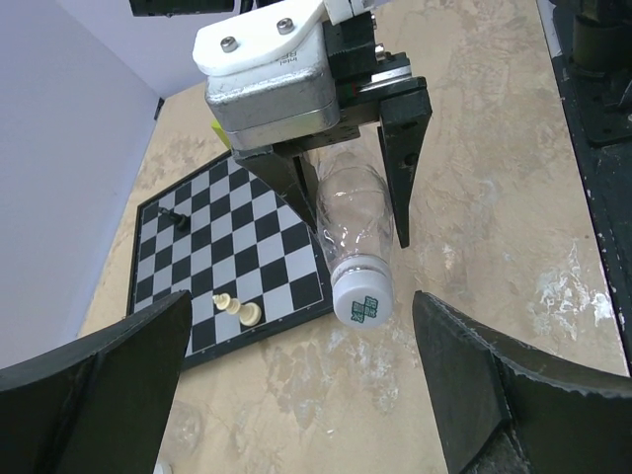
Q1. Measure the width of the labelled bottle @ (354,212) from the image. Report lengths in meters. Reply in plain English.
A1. Measured across, the labelled bottle @ (354,212) comes to 0.042 m.

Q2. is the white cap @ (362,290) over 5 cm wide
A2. Nope

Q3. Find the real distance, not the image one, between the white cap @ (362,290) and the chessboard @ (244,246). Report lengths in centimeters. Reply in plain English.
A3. Straight-line distance, the white cap @ (362,290) to the chessboard @ (244,246): 32.8 cm.

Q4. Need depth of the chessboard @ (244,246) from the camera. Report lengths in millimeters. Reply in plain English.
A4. The distance from the camera to the chessboard @ (244,246) is 486 mm.

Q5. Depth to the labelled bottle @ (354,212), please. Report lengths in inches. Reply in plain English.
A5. From the lens, the labelled bottle @ (354,212) is about 8.5 in away.

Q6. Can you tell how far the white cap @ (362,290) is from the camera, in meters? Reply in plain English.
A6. The z-distance from the camera to the white cap @ (362,290) is 0.180 m.

